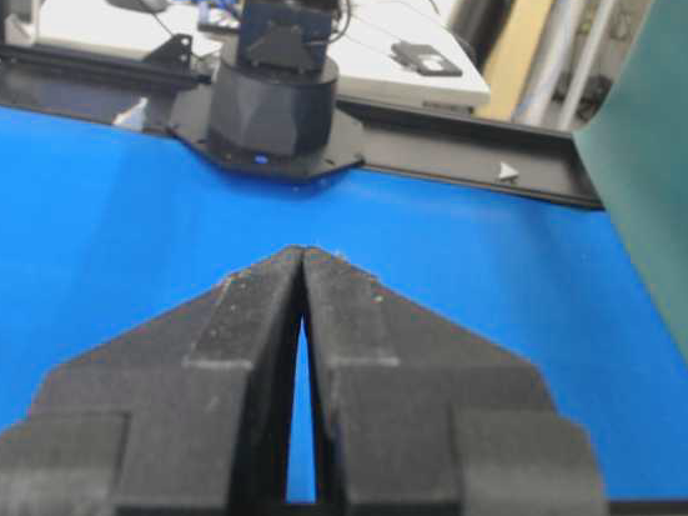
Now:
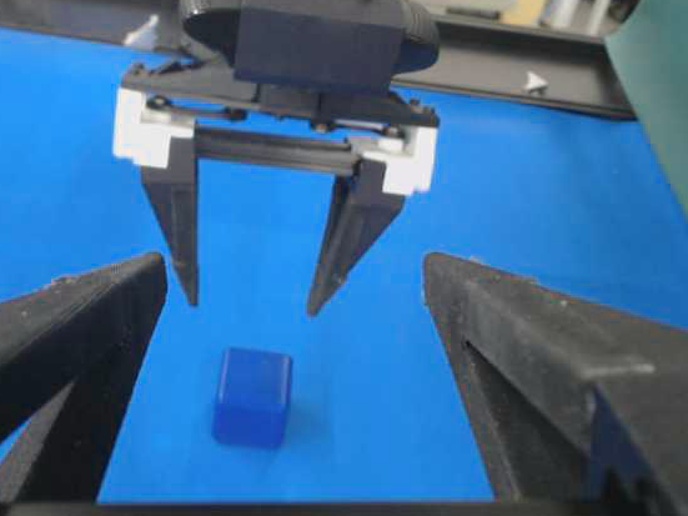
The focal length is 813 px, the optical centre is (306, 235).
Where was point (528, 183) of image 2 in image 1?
[500, 266]
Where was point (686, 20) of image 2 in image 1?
[647, 117]
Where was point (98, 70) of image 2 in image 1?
[87, 148]
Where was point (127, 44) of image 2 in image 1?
[117, 124]
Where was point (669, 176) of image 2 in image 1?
[635, 264]
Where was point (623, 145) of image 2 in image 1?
[591, 233]
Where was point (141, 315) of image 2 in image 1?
on the gripper
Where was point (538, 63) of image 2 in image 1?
[509, 154]
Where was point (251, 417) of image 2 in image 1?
hidden
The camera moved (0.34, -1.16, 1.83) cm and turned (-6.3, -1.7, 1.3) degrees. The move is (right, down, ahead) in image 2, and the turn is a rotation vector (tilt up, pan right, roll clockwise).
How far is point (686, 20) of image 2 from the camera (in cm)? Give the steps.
In image 1: (647, 117)
Lens distortion: small
Without the rotation = (647, 117) rotated by (6.3, 1.7, -1.3) degrees = (680, 13)
Disparity in y = 13 - 20 = -7 px, too small to triangulate
Estimated depth ≈ 76.8 cm
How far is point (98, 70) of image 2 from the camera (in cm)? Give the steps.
In image 1: (87, 148)
Lens distortion: small
Without the rotation = (87, 148) rotated by (6.3, 1.7, -1.3) degrees = (106, 62)
Disparity in x = 106 - 98 = 8 px, too small to triangulate
Estimated depth ≈ 73.0 cm
